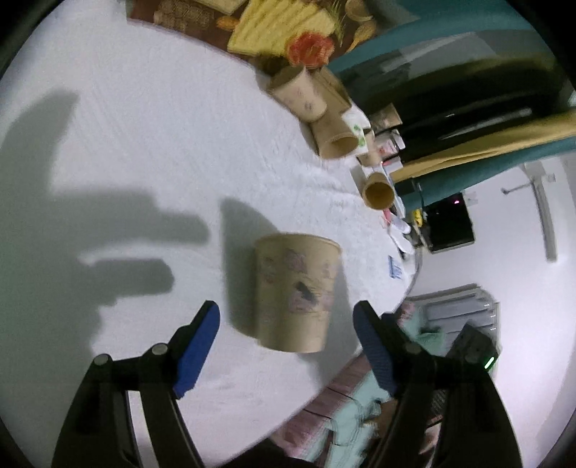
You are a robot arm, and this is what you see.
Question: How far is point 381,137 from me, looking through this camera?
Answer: approx. 23.2 inches

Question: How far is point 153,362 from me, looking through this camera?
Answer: approx. 2.5 inches

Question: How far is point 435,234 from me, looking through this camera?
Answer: approx. 60.5 inches

